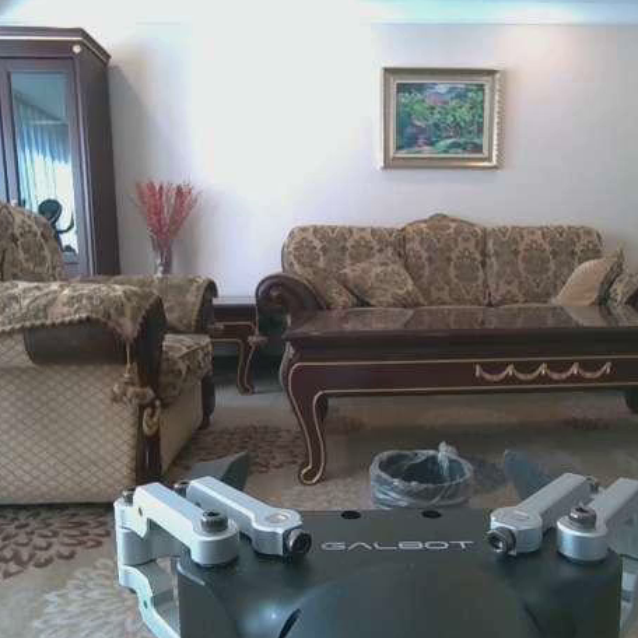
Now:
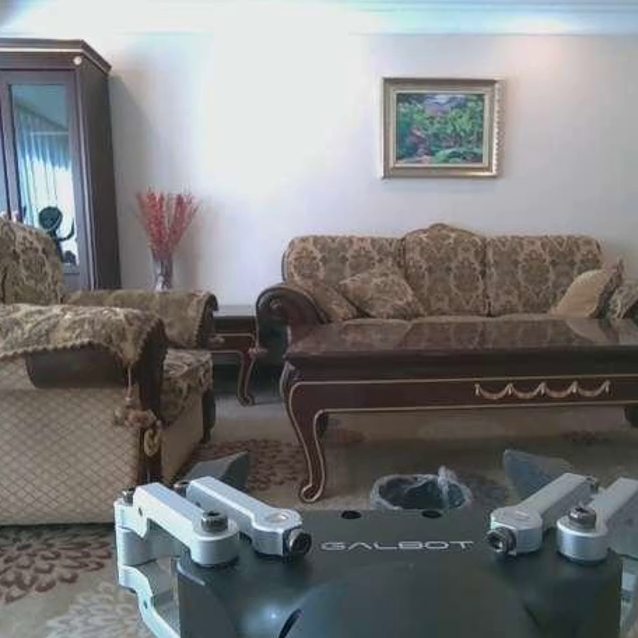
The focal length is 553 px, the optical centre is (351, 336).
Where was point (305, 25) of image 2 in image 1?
[305, 15]
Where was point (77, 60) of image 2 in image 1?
[76, 49]
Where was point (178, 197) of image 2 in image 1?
[177, 187]
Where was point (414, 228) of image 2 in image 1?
[414, 218]
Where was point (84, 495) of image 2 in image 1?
[82, 474]
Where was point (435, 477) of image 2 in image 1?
[436, 453]
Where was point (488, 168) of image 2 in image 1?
[489, 159]
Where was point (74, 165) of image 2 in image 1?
[74, 155]
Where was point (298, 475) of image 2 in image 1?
[298, 458]
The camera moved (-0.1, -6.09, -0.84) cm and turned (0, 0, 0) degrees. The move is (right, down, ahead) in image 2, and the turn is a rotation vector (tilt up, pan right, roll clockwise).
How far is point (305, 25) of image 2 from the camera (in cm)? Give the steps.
Same point in image 1: (305, 15)
Lens distortion: small
With the camera's turn undone = (305, 15) rotated by (0, 0, 0) degrees = (305, 15)
Shift in y = 15 - 25 = -10 px
Pixels from centre = 15 - 336 = -321 px
Depth = (focal length × move down - pixels from centre × move ahead) / shift = (553 × (-6.09) - (-321) × (-0.84)) / (-10) = (-3367.77 - 269.64) / (-10) = -3637.41 / (-10) = 363.7 cm
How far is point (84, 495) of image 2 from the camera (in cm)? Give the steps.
Same point in image 1: (82, 474)
Lens distortion: small
With the camera's turn undone = (82, 474) rotated by (0, 0, 0) degrees = (82, 474)
Shift in y = 474 - 495 = -21 px
Pixels from centre = 474 - 336 = 138 px
Depth = (focal length × move down - pixels from centre × move ahead) / shift = (553 × (-6.09) - 138 × (-0.84)) / (-21) = (-3367.77 - (-115.92)) / (-21) = -3251.85 / (-21) = 154.8 cm
